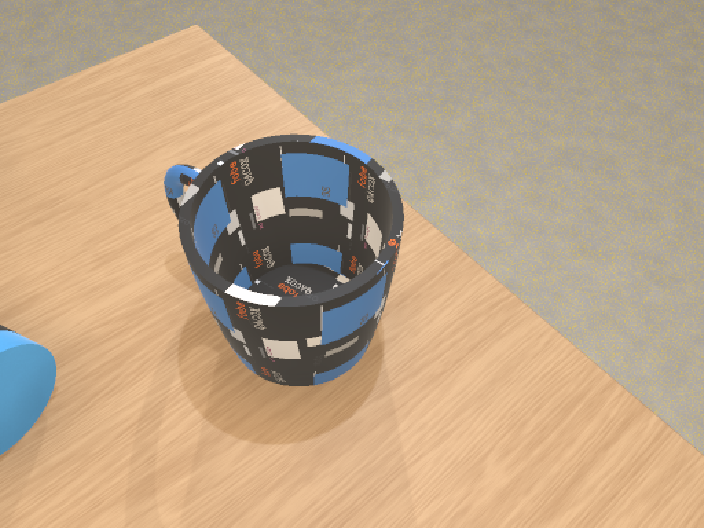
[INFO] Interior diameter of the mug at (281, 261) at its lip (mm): 86 millimetres
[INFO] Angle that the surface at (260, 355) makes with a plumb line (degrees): 5 degrees
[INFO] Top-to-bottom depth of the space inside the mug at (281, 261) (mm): 90 millimetres
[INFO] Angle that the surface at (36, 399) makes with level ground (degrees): 90 degrees
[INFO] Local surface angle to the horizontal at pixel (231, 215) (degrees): 87 degrees
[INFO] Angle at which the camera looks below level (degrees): 55 degrees
